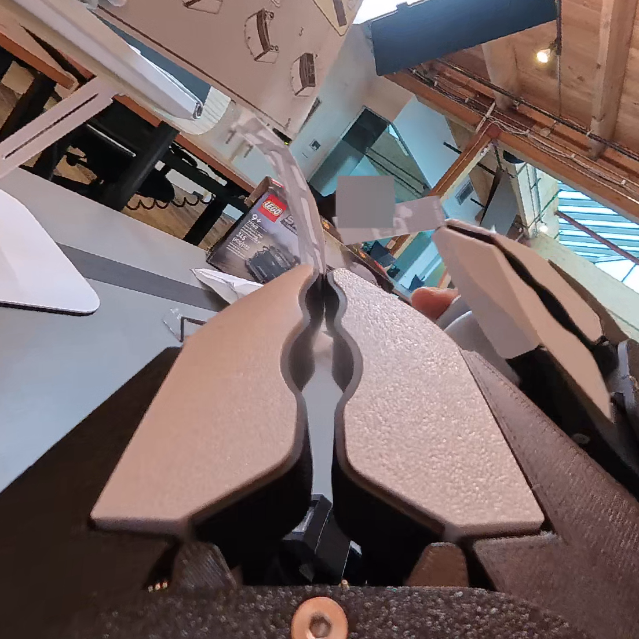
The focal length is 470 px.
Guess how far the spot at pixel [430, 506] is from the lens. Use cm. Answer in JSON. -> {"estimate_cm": 6.6}
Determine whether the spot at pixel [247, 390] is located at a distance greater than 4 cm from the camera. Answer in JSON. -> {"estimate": true}
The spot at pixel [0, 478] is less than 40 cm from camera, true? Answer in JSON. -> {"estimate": true}
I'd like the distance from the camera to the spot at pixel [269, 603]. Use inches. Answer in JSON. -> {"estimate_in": 2.0}
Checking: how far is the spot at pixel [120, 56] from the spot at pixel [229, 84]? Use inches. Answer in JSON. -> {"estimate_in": 2.9}
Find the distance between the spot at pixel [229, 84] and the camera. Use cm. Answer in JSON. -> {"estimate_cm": 29.9}
